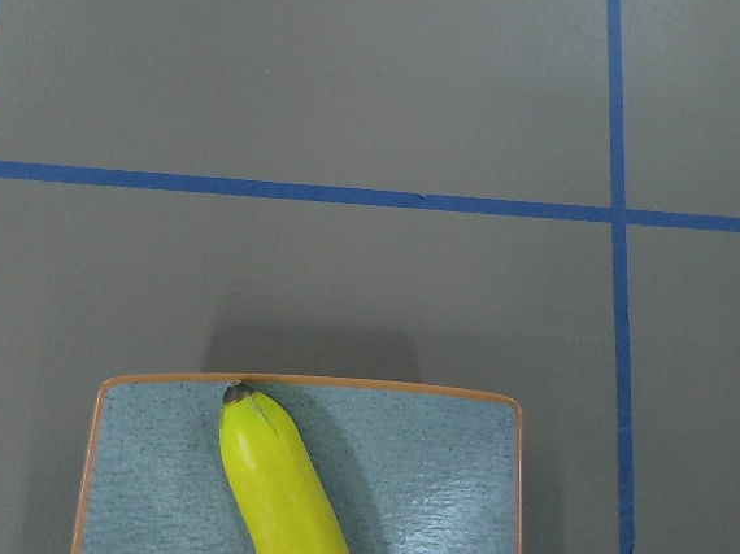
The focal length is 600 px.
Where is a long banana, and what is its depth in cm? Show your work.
Pixel: (282, 501)
Endpoints: (233, 490), (309, 460)
Apparent span = √((309 − 233)² + (490 − 460)²) = 82 px
Real span ≈ 3.6 cm
Distance = focal length × real span ÷ apparent span = 600 × 3.6 ÷ 82 = 26.3 cm
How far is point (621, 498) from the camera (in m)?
0.376
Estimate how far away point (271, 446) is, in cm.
27.3
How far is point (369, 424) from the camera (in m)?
0.309
